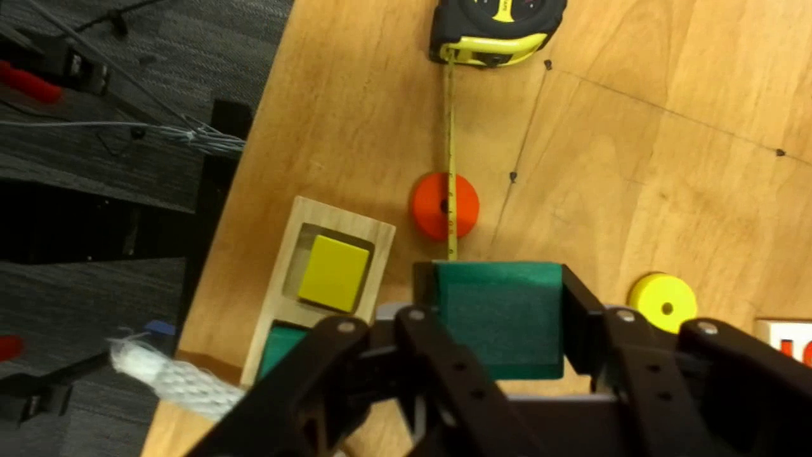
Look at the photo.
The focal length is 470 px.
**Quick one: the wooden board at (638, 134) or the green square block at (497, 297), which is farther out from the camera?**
Of the pair the green square block at (497, 297) and the wooden board at (638, 134), the one farther out is the wooden board.

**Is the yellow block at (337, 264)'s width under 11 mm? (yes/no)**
No

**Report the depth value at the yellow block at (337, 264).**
Seen from the camera, the yellow block at (337, 264) lies at a depth of 231 mm.

